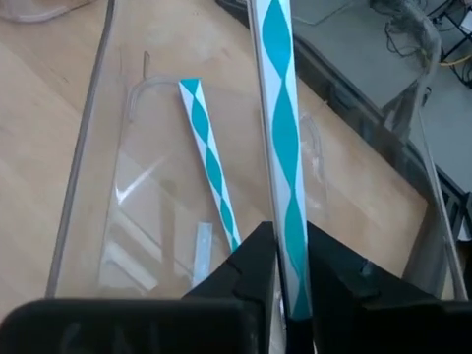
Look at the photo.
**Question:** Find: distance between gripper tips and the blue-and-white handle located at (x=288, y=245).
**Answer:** About 2.7 centimetres straight-line.

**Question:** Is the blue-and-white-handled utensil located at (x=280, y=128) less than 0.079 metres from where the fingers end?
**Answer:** yes

